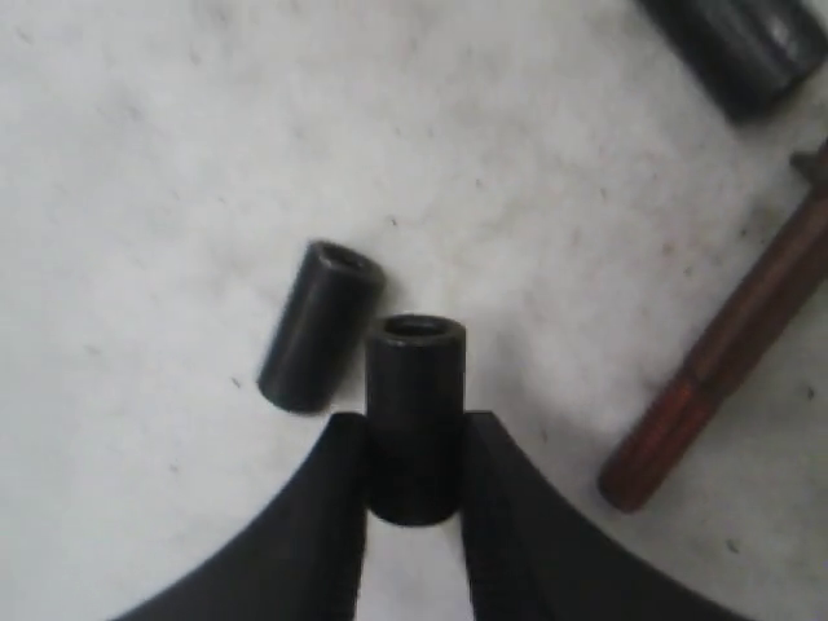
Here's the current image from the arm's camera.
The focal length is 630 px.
Can you estimate how long the short black sleeve is? Roughly is fine.
4 centimeters
With the gripper opened to 3.5 centimeters, will the short black sleeve fit between the fingers?
A) No
B) Yes
B
